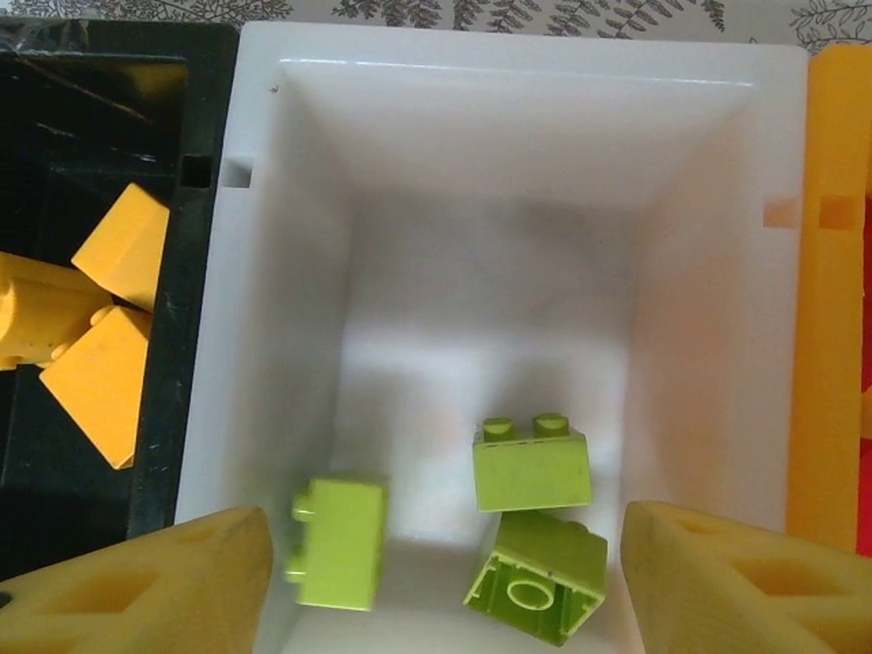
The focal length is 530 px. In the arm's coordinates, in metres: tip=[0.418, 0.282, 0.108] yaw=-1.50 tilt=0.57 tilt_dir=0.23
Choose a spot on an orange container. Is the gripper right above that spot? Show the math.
Orange container: pixel (831, 273)
Spot straight below the gripper: (468, 464)
Gap right in the picture ≈ 0.073 m
Gap up in the picture ≈ 0.046 m
Picture right, in the arm's axes = (cos(yaw), sin(yaw)) = (cos(-1.50), sin(-1.50)) = (0.071, -0.997)
Picture up, in the arm's axes = (-sin(yaw), cos(yaw)) = (0.997, 0.071)
Move = gap right × picture right + gap up × picture up = 0.073 × (0.071, -0.997) + 0.046 × (0.997, 0.071) = (0.051, -0.070) m
Goal = tip + move = (0.418, 0.282) + (0.051, -0.070) = (0.469, 0.212) m
Distance to move = √(0.051² + (-0.070)²) = 0.087 m
Lined up (within 0.02 m)? 0.087 ≥ 0.02, so no
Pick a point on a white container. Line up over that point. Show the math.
White container: pixel (518, 164)
Spot straight below the gripper: (468, 464)
Gap right in the picture ≈ 0.018 m
Gap up in the picture ≈ 0.093 m
Picture right, in the arm's axes = (cos(yaw), sin(yaw)) = (cos(-1.50), sin(-1.50)) = (0.071, -0.997)
Picture up, in the arm's axes = (-sin(yaw), cos(yaw)) = (0.997, 0.071)
Move = gap right × picture right + gap up × picture up = 0.018 × (0.071, -0.997) + 0.093 × (0.997, 0.071) = (0.094, -0.011) m
Goal = tip + move = (0.418, 0.282) + (0.094, -0.011) = (0.512, 0.271) m
Distance to move = √(0.094² + (-0.011)²) = 0.095 m
Lined up before moving (within 0.02 m)? 0.095 ≥ 0.02, so no
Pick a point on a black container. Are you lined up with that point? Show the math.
Black container: pixel (82, 164)
Spot straight below the gripper: (468, 464)
Gap right in the picture ≈ -0.140 m
Gap up in the picture ≈ 0.109 m
Picture right, in the arm's axes = (cos(yaw), sin(yaw)) = (cos(-1.50), sin(-1.50)) = (0.071, -0.997)
Picture up, in the arm's axes = (-sin(yaw), cos(yaw)) = (0.997, 0.071)
Move = gap right × picture right + gap up × picture up = -0.140 × (0.071, -0.997) + 0.109 × (0.997, 0.071) = (0.099, 0.147) m
Goal = tip + move = (0.418, 0.282) + (0.099, 0.147) = (0.517, 0.429) m
Distance to move = √(0.099² + 0.147²) = 0.177 m
Lined up (within 0.02 m)? 0.177 ≥ 0.02, so no
